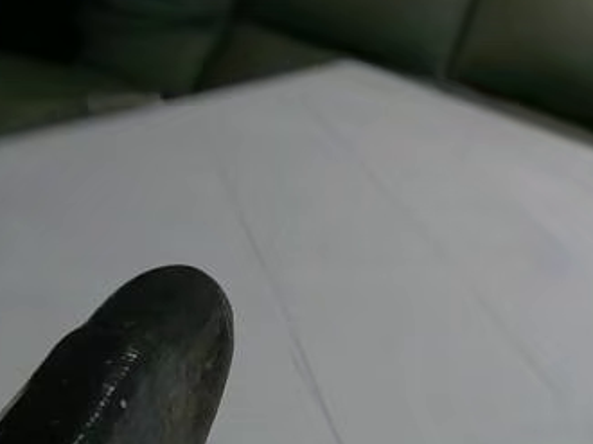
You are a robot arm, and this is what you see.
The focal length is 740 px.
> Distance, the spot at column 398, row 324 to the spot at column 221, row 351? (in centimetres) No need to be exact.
Looks like 24 cm.
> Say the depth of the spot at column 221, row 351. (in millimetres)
Its depth is about 98 mm.
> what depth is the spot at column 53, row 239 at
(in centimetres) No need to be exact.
The depth is 33 cm.
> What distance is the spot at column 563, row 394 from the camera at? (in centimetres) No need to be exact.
Its depth is about 30 cm.
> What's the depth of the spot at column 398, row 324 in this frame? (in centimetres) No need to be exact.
Somewhere near 33 cm.
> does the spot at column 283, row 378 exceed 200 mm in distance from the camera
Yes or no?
yes
